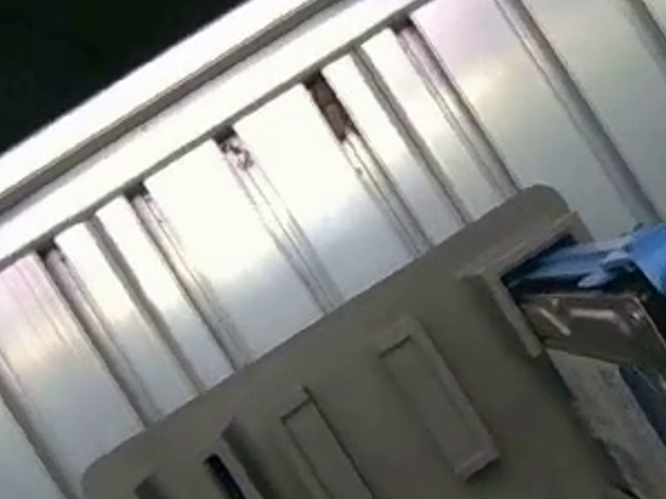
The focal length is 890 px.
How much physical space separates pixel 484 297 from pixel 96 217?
146 mm

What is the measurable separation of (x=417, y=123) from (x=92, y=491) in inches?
7.10

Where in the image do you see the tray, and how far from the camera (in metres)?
(308,435), 0.311 metres

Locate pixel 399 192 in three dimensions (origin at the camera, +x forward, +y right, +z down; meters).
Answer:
(0.332, 0.025, -0.021)

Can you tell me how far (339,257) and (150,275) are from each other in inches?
2.78

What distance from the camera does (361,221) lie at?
1.085ft

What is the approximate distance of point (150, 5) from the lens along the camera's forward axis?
3.748 ft

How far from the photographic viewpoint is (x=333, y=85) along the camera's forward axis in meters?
0.333

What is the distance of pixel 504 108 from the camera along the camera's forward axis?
1.091 ft

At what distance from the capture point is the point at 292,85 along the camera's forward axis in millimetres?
335

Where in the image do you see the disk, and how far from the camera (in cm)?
(644, 417), 21.8 cm

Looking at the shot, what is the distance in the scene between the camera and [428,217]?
33.0 cm

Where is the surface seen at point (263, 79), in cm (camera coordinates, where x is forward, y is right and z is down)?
(33.4, -2.6, -6.4)

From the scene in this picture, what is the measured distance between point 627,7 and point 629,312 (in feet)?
0.633

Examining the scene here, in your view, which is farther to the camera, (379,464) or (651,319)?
(379,464)

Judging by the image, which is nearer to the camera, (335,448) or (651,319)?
(651,319)

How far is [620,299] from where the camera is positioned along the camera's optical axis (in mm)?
187

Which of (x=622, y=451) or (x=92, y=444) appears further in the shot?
(x=92, y=444)

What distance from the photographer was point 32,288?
1.084ft
